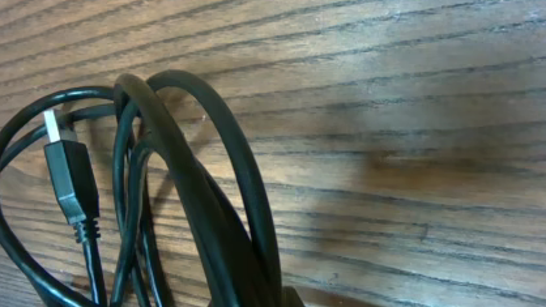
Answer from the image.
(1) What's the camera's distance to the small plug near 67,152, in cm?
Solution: 14.7 cm
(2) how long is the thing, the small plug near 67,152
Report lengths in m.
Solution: 0.048 m
